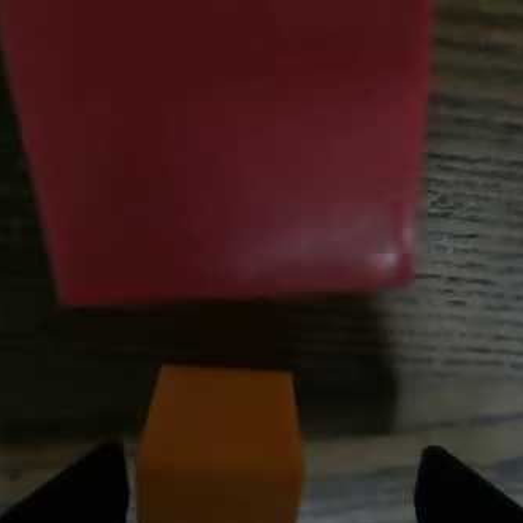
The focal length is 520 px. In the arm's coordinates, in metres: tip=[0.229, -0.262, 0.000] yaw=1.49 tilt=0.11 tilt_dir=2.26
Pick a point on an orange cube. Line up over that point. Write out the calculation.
Orange cube: at (217, 460)
Going straight down, the gripper lands at: (266, 475)
Gap right in the picture ~ -0.008 m
Gap up in the picture ~ 0.014 m
Picture right, in the arm's axes = (cos(yaw), sin(yaw)) = (cos(1.49), sin(1.49)) = (0.081, 0.997)
Picture up, in the arm's axes = (-sin(yaw), cos(yaw)) = (-0.997, 0.081)
Move = gap right * picture right + gap up * picture up = -0.008 * (0.081, 0.997) + 0.014 * (-0.997, 0.081) = (-0.015, -0.007) m
Target = tip + move = (0.229, -0.262) + (-0.015, -0.007) = (0.214, -0.269) m
Distance to move = sqrt((-0.015)**2 + (-0.007)**2) = 0.017 m
Lined up already (within 0.02 m)? 0.017 < 0.02, so yes
